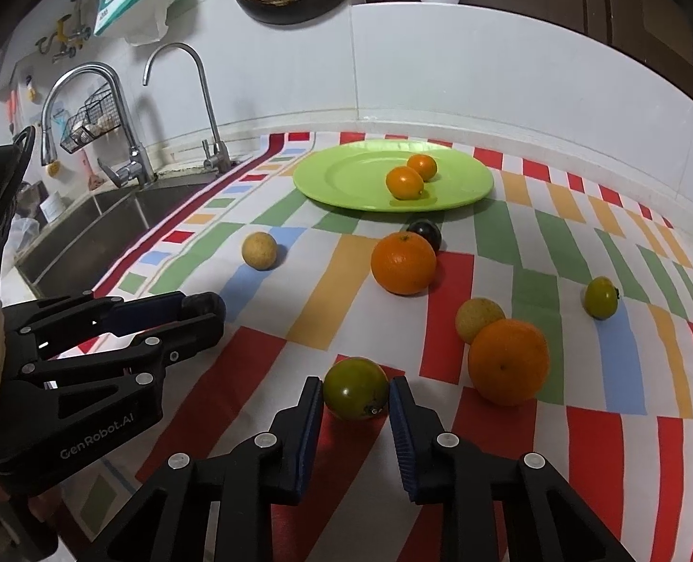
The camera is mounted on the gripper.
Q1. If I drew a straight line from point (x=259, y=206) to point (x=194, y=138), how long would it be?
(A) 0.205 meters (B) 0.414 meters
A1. B

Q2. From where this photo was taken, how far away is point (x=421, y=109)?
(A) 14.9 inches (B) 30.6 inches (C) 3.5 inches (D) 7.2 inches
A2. A

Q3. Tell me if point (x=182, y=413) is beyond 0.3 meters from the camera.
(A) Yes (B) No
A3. B

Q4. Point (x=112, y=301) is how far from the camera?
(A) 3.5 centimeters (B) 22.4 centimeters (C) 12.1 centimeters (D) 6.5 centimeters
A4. C

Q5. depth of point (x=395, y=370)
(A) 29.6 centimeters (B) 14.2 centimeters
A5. B

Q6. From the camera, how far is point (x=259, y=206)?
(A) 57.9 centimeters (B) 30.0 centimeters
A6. B

